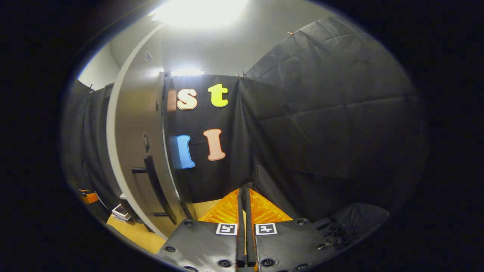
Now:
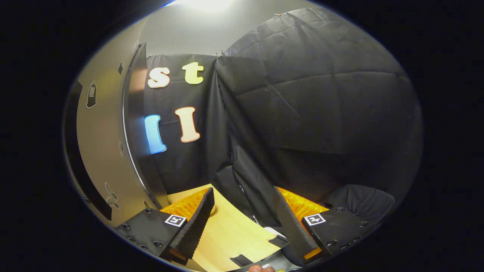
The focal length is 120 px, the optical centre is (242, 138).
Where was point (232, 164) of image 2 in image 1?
[253, 180]
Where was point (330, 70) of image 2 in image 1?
[341, 100]
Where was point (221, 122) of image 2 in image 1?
[245, 142]
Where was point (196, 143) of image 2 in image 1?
[221, 161]
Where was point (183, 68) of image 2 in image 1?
[209, 90]
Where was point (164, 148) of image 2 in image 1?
[193, 164]
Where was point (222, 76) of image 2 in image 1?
[245, 99]
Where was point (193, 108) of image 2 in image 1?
[219, 130]
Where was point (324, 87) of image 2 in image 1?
[335, 119]
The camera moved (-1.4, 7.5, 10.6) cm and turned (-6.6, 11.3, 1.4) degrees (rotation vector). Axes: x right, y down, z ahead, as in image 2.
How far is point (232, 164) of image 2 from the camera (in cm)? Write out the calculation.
Same point in image 1: (253, 180)
Lens distortion: too large to triangulate
Depth by eye ~ 106.0 cm
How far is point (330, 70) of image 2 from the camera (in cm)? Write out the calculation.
Same point in image 1: (341, 100)
Lens distortion: too large to triangulate
Depth by eye ~ 30.8 cm
